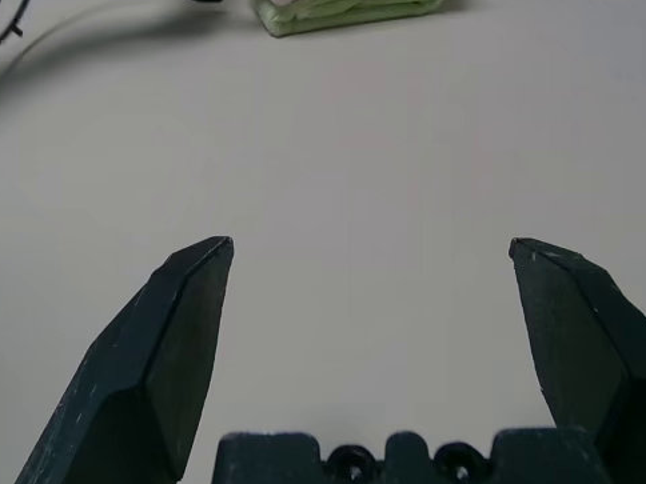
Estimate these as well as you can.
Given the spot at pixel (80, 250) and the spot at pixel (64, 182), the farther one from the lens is the spot at pixel (64, 182).
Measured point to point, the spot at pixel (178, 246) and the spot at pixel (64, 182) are 3.7 inches apart.
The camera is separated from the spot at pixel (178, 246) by 9.6 inches.
